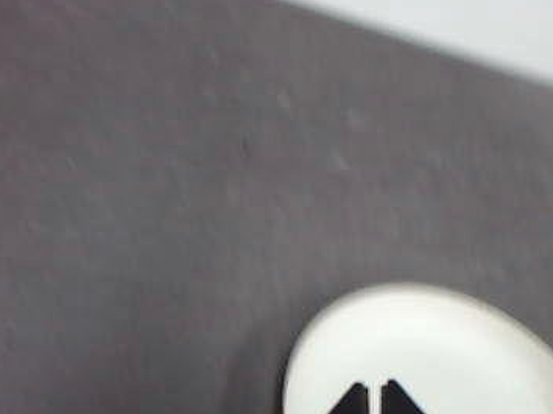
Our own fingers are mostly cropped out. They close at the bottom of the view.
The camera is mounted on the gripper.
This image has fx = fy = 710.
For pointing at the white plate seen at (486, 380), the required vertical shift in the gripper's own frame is down.
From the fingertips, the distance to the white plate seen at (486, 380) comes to 34.6 cm.
